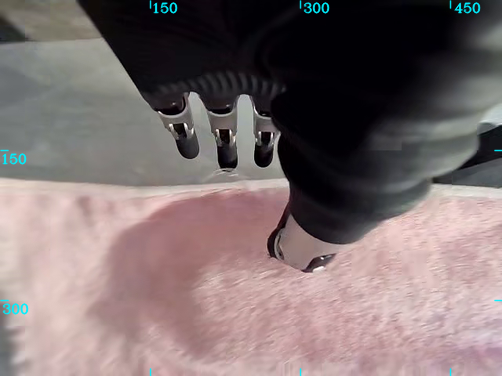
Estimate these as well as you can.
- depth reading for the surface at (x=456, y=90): 5 cm
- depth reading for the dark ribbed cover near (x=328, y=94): 5 cm
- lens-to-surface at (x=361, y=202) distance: 7 cm
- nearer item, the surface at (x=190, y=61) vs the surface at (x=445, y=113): the surface at (x=445, y=113)
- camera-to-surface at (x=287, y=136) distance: 7 cm
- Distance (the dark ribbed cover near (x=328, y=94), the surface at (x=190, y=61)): 5 cm
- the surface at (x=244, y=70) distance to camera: 7 cm
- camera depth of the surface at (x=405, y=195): 7 cm
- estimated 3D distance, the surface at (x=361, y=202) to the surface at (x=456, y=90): 3 cm
